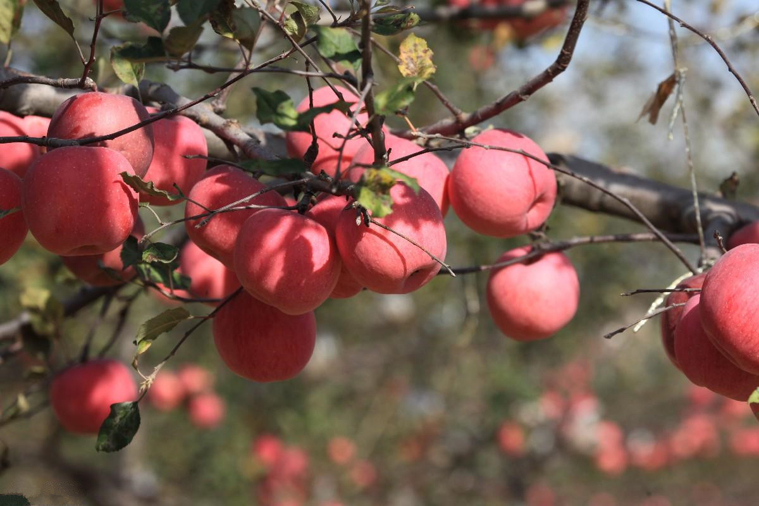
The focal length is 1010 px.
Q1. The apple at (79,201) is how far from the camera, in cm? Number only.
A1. 75.3

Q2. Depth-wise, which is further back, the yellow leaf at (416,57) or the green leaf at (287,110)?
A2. yellow leaf

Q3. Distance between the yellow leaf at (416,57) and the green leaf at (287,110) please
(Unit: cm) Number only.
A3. 17.1

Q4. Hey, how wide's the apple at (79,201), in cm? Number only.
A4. 8.3

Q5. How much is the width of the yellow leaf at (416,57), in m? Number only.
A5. 0.029

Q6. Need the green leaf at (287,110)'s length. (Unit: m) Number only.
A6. 0.064

